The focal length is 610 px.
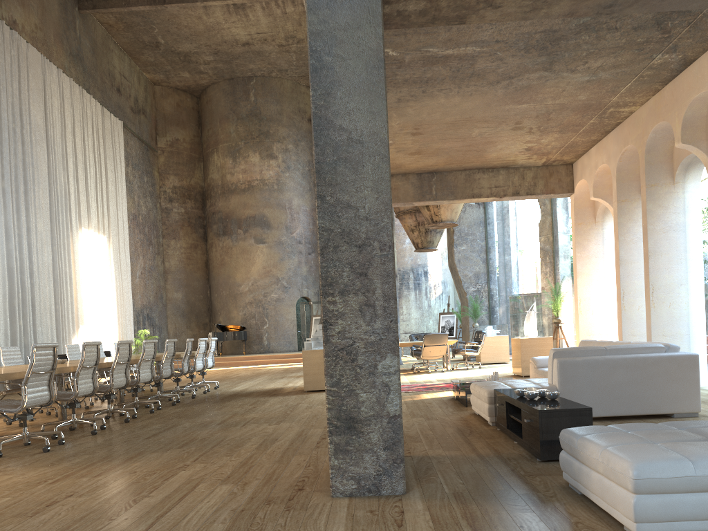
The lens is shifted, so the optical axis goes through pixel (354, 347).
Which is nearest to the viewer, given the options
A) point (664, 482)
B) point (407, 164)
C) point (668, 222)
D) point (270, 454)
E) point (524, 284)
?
point (664, 482)

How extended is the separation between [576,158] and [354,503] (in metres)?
9.28

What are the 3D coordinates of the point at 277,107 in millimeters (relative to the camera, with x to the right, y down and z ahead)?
(-3118, -9800, 24796)

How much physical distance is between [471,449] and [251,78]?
2351cm

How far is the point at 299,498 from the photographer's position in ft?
11.9

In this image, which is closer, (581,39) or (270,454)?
(270,454)

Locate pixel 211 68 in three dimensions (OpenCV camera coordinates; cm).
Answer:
(-555, -1088, 2364)

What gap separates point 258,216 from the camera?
81.0 feet

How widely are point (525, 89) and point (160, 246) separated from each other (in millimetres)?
20017

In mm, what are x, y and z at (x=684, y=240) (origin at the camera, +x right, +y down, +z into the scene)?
(4493, -1459, 8252)

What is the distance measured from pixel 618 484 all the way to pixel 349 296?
1.73m

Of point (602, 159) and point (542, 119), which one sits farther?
point (602, 159)

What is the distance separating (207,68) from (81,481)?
23.0 metres

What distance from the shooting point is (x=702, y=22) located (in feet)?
19.6

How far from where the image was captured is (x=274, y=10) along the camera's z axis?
19727 millimetres

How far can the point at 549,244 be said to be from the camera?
15316 millimetres

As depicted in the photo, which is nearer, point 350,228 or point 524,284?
point 350,228

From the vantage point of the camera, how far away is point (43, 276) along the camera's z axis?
50.6ft

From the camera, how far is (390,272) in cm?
356

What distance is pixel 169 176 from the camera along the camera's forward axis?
2521 centimetres

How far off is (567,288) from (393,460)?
23.3 metres

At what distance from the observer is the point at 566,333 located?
24756 millimetres

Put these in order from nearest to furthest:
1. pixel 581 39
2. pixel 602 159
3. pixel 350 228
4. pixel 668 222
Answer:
pixel 350 228, pixel 581 39, pixel 668 222, pixel 602 159
